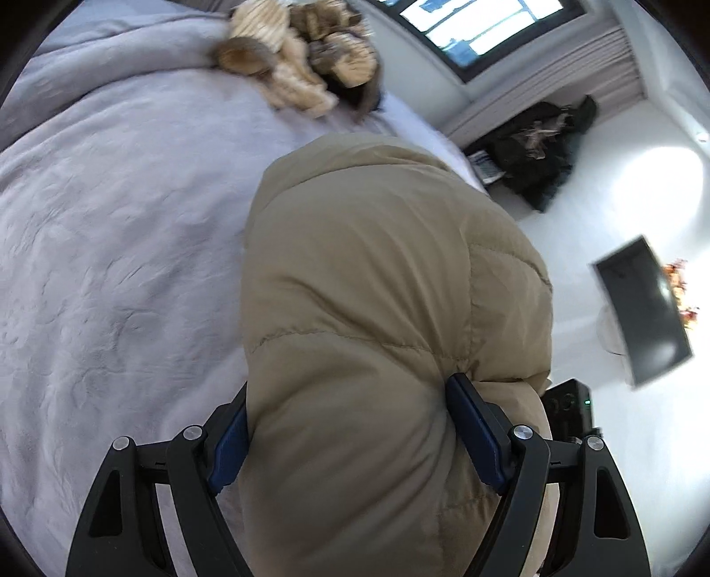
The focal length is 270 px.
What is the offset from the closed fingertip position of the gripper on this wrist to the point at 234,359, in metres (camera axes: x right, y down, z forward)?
(-0.096, 0.009, 0.067)

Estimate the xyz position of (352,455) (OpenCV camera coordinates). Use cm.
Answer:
(-0.2, 5.7, 9.1)

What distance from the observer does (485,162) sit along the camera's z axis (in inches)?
57.62

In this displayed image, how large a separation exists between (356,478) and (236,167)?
13.18 inches

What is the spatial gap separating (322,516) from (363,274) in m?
0.098

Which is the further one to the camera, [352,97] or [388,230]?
[352,97]

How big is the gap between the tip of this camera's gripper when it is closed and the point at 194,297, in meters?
0.158

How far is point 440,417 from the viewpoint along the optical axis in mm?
104

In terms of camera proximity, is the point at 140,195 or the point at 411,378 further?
the point at 140,195

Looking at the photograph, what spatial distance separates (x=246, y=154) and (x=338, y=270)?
297mm

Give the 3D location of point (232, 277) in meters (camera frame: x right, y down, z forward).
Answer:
(-0.112, -0.023, 0.229)

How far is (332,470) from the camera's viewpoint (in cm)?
8.9

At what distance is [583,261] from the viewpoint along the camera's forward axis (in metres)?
1.203

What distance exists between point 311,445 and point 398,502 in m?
0.042

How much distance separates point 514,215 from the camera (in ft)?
5.480

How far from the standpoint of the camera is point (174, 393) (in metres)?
0.162

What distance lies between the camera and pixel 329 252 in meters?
0.112

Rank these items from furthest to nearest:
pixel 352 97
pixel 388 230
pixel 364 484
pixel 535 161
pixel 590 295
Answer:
pixel 535 161, pixel 590 295, pixel 352 97, pixel 388 230, pixel 364 484

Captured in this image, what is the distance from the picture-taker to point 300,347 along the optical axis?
10.2 centimetres

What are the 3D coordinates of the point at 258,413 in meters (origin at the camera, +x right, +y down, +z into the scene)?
(-0.039, 0.043, 0.097)

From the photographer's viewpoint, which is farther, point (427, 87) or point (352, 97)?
point (427, 87)

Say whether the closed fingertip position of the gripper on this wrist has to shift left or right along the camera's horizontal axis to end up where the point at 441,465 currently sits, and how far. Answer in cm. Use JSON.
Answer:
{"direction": "right", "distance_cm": 3.5}

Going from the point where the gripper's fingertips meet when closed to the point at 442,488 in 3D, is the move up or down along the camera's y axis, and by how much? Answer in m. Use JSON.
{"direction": "down", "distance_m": 0.043}

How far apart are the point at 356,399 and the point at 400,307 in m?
0.040

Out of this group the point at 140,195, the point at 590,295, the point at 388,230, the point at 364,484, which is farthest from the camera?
the point at 590,295

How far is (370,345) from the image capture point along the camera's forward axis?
106 millimetres

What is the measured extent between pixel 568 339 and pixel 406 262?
161.2cm
